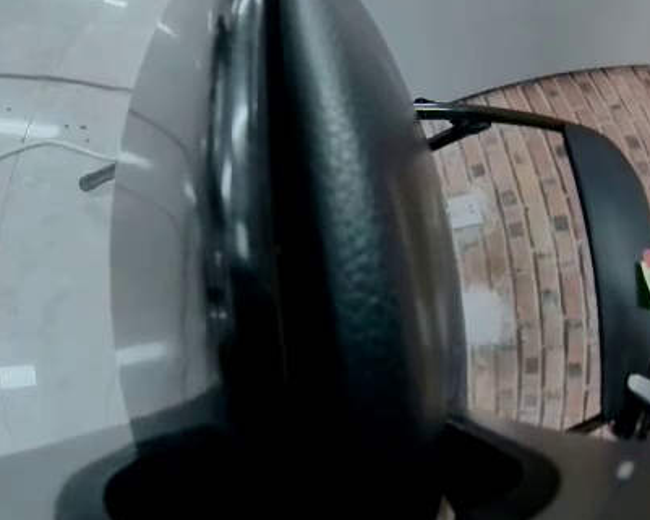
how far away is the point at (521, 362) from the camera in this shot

0.494 m.

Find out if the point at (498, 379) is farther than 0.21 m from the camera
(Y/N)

Y.

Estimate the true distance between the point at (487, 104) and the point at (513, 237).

0.406 m.

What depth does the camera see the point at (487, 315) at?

0.564 m.

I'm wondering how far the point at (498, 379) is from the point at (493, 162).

0.582 m.

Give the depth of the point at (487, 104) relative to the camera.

0.604 m.

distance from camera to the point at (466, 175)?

0.635 m.

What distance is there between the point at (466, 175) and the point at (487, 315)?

0.386 m.

